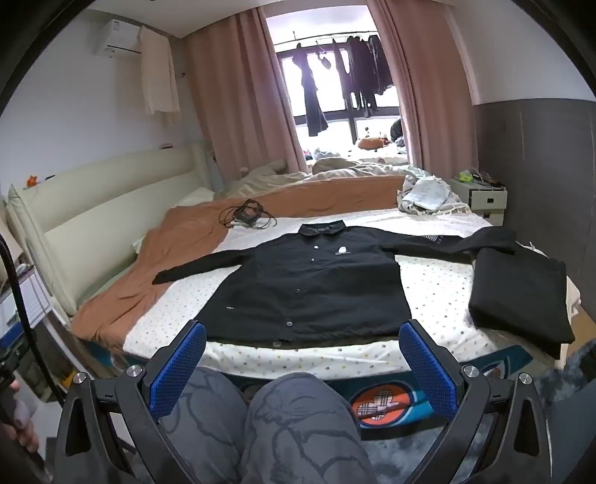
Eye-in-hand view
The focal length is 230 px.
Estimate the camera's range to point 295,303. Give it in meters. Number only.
0.513
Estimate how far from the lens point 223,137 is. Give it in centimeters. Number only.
175.1
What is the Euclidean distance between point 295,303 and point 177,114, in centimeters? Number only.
193.3
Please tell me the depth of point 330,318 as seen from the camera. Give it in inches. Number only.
17.8
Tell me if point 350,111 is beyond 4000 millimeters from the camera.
no
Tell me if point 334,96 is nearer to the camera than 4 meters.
yes
